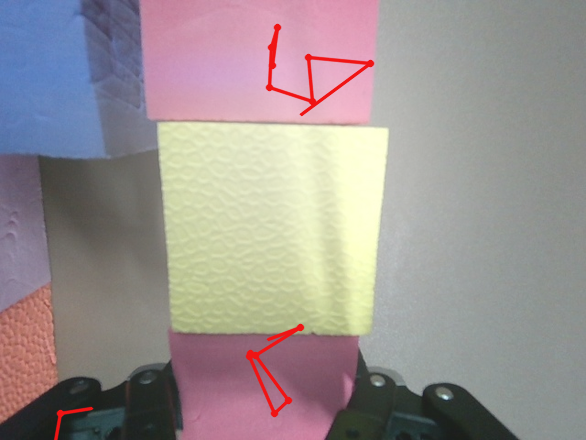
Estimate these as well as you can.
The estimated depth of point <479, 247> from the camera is 16 cm.
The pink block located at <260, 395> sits 11 cm from the camera.
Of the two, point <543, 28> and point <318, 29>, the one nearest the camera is point <318, 29>.
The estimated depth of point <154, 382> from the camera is 11 cm.
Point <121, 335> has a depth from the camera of 17 cm.
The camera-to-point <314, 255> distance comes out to 10 cm.
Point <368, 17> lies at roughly 9 cm from the camera.
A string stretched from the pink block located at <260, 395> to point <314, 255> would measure 5 cm.
